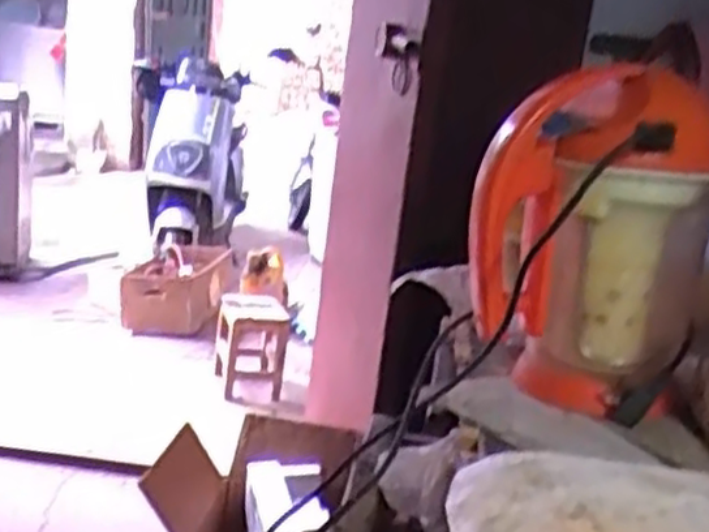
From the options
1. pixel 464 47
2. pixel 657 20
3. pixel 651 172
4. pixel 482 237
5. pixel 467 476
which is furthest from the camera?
pixel 657 20

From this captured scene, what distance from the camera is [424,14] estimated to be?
1563 millimetres

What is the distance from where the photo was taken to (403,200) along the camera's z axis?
1750 mm

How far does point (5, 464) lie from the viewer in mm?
2183

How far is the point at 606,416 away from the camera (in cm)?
79.5

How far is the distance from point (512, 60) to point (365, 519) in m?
1.046

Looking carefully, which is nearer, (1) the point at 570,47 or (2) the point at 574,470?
(2) the point at 574,470

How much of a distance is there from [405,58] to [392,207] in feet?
1.035

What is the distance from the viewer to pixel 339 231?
2.127 meters

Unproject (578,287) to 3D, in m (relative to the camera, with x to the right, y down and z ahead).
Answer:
(0.197, 0.019, 0.823)

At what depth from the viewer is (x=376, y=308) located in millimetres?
2150

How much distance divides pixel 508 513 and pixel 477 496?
0.029 metres

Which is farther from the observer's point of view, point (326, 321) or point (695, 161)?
point (326, 321)

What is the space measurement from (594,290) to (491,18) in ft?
2.541

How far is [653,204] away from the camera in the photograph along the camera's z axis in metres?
0.759

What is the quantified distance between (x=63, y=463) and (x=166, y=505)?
854 mm

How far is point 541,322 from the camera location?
0.855m

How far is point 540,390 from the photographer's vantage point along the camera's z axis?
2.826ft

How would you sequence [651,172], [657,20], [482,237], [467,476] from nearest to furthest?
[467,476]
[651,172]
[482,237]
[657,20]

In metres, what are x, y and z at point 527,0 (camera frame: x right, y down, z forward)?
(0.274, -0.420, 1.478)

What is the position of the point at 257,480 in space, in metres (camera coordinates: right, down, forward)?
(-0.158, 0.349, 1.523)

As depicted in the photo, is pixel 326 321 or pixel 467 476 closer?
pixel 467 476

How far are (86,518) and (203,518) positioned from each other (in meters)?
0.664
